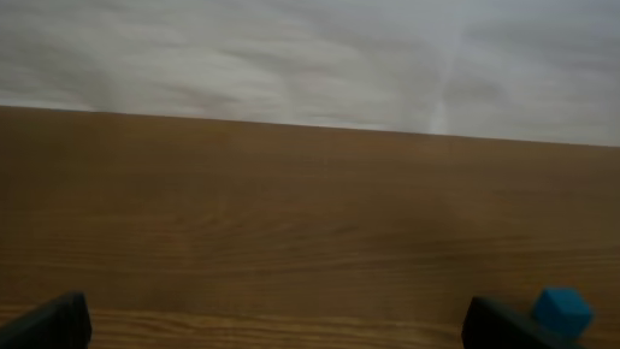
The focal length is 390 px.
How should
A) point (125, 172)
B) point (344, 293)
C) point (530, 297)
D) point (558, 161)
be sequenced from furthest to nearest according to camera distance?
1. point (558, 161)
2. point (125, 172)
3. point (530, 297)
4. point (344, 293)

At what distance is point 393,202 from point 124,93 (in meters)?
0.436

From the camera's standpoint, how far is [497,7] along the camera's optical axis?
0.576m

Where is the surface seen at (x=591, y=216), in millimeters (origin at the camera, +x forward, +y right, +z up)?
(498, 335, -50)

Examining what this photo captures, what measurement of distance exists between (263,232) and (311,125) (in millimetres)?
292

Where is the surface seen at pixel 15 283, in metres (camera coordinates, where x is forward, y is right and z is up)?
(0.294, -0.241, -0.089)

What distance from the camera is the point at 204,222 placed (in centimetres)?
39.4

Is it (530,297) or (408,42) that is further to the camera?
(408,42)

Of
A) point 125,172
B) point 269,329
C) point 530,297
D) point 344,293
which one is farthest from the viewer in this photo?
point 125,172

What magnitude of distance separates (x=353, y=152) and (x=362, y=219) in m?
0.164

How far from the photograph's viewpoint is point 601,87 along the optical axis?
25.59 inches

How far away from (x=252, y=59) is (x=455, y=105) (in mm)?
330

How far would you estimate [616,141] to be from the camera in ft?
2.307

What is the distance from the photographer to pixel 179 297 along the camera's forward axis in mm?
307

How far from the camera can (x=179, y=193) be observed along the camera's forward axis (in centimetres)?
43.2

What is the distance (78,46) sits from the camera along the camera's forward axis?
21.52 inches

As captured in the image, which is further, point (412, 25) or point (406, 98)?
point (406, 98)

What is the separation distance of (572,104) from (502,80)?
0.423ft

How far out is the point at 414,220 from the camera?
441 millimetres

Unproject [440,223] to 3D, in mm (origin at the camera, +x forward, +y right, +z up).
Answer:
(445, 142, -54)

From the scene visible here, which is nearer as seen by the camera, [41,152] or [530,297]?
[530,297]

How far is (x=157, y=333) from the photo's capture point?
0.275m

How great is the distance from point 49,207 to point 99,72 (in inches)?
10.75
